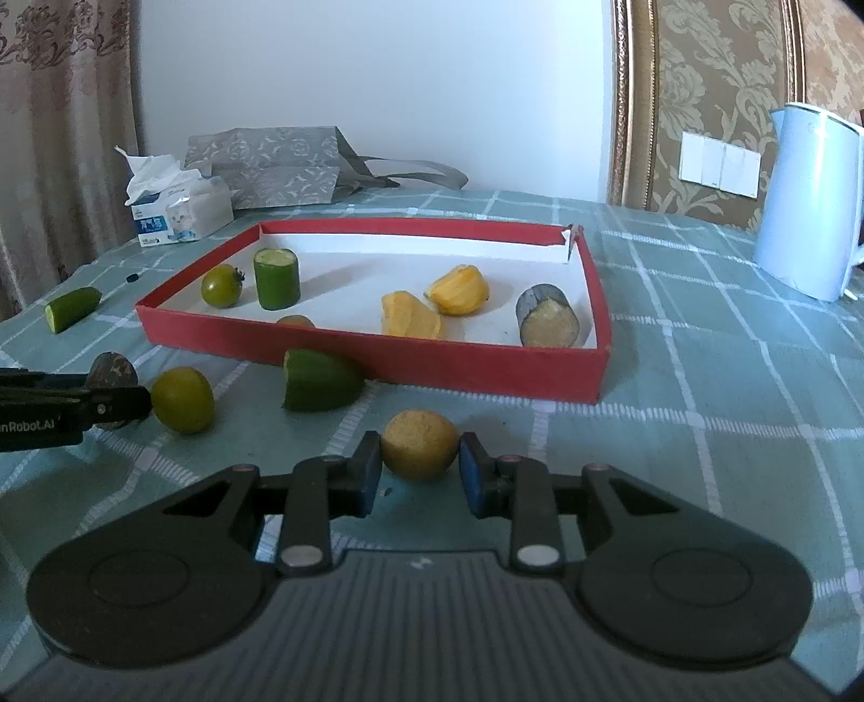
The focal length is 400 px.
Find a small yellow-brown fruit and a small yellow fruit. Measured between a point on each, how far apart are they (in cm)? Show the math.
Small yellow-brown fruit: pixel (406, 315), depth ≈ 23.2 cm
Small yellow fruit: pixel (457, 293), depth ≈ 26.4 cm
Gap in the image plane ≈ 3.7 cm
Depth gap = 26.4 − 23.2 = 3.2 cm
Total distance = √(gap in the image plane² + depth gap²) = √(3.7² + 3.2²) = 4.9 cm
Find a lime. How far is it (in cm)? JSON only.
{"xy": [181, 396], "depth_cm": 17.6}
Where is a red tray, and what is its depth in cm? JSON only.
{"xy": [547, 373], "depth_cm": 19.2}
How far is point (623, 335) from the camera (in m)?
0.25
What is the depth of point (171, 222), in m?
0.46
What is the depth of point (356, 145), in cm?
78.7
